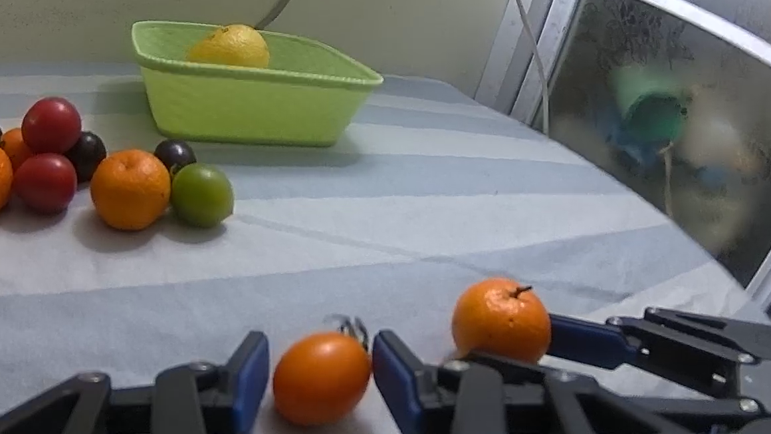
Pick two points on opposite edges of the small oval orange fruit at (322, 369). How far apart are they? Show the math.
Actual size ≈ 2.8 cm
Endpoints: (322, 332), (322, 425)
Apparent size = 425 - 332 = 93 px
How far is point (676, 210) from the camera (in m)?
0.561
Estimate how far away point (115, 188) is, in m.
0.201
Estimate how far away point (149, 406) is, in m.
0.087
